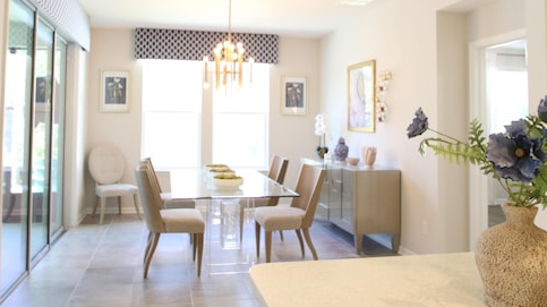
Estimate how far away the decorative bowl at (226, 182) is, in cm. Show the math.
Edges: (212, 181), (243, 181)
Actual size ≈ 27.7 cm
Size in pixels = 243 - 212 = 31 px
Focal length ≈ 460 px
Distance from the camera = focal length * actual size / size in pixels = 460 * 27.7 / 31 = 411.0 cm
